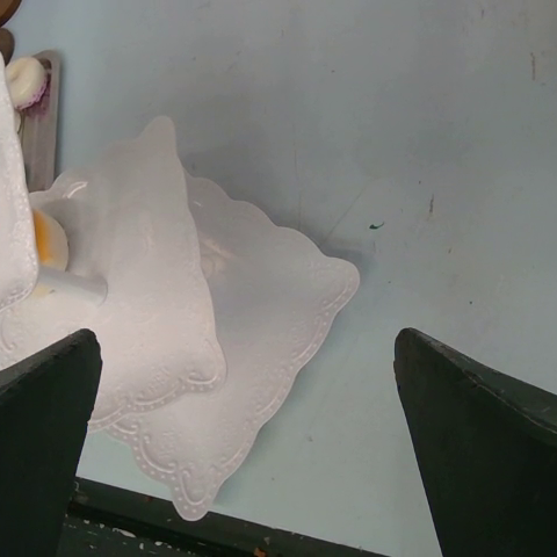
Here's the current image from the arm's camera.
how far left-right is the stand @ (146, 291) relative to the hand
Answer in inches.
Left by 2.6 inches

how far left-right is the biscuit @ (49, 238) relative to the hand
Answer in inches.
Left by 5.5 inches

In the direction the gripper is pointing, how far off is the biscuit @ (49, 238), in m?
0.167 metres

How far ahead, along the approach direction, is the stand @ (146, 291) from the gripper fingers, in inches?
4.8 inches

